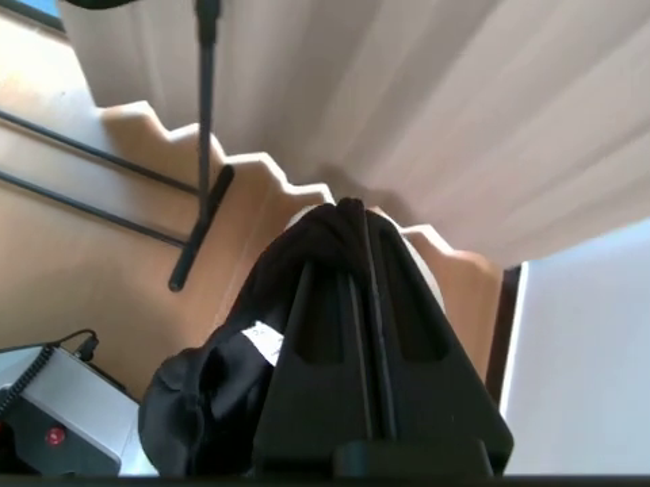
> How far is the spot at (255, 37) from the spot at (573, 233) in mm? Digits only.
941
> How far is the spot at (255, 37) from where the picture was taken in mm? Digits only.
901
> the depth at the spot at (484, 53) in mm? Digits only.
741
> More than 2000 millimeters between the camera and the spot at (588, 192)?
No.
